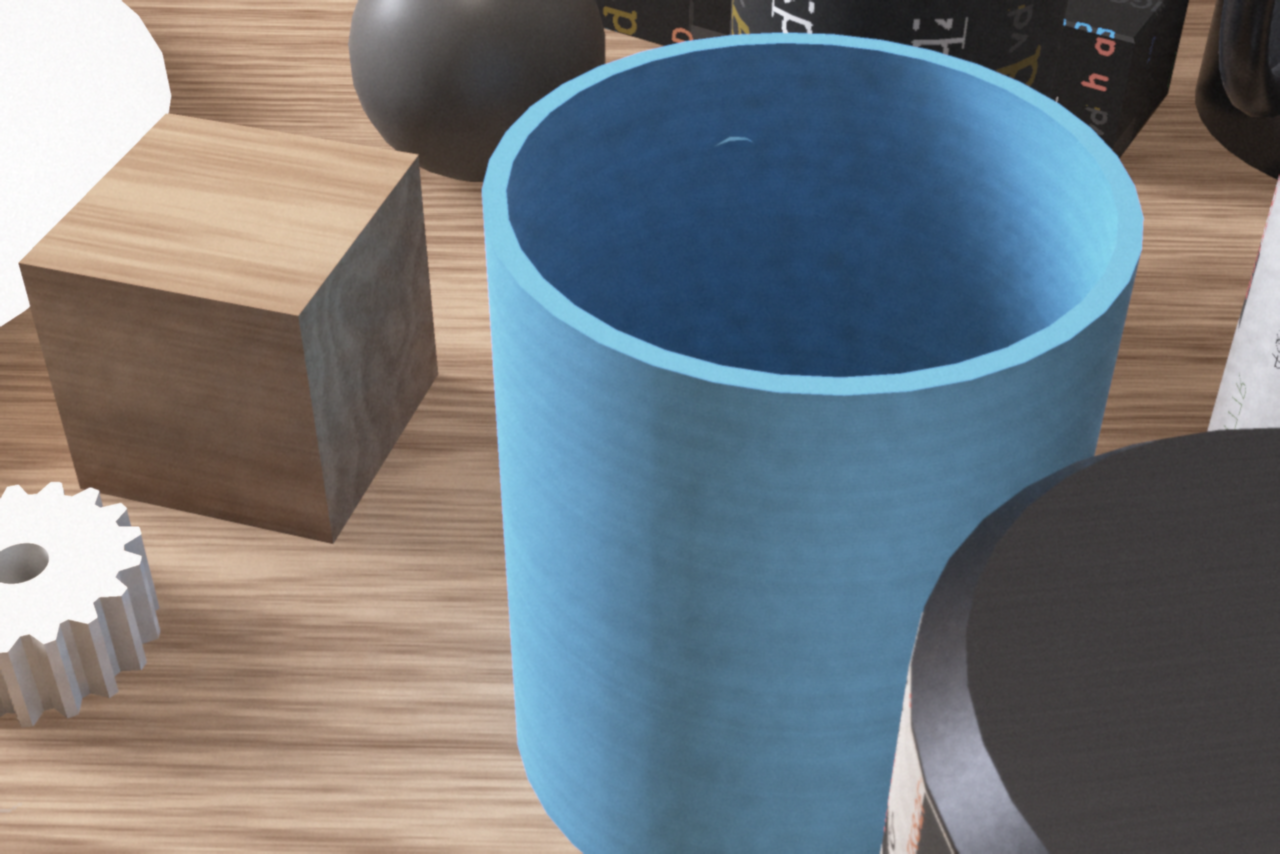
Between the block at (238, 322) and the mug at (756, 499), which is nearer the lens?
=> mug
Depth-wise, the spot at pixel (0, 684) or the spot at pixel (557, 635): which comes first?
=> spot at pixel (557, 635)
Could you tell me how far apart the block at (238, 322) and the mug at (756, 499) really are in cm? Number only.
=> 11.7
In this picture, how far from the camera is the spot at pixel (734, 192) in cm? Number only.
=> 26.1
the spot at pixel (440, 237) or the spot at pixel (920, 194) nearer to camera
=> spot at pixel (920, 194)
